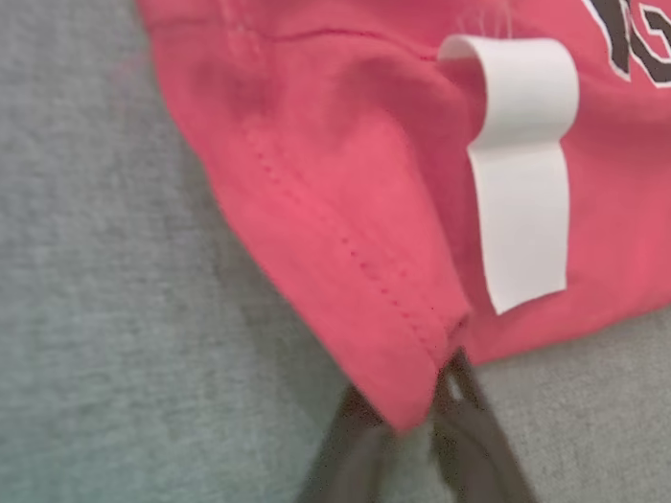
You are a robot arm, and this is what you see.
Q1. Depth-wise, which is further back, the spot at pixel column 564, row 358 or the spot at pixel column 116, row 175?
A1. the spot at pixel column 564, row 358

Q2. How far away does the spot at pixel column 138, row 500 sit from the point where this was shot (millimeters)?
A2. ~80 mm

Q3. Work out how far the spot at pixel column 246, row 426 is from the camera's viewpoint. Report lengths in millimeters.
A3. ~89 mm

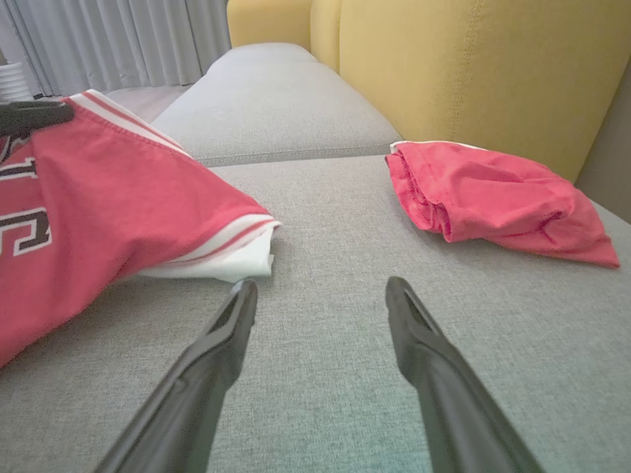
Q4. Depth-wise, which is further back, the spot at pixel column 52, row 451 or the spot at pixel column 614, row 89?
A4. the spot at pixel column 614, row 89

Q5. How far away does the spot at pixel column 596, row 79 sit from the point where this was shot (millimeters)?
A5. ~519 mm

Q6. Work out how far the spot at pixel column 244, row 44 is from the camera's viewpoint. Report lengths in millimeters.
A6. ~2531 mm

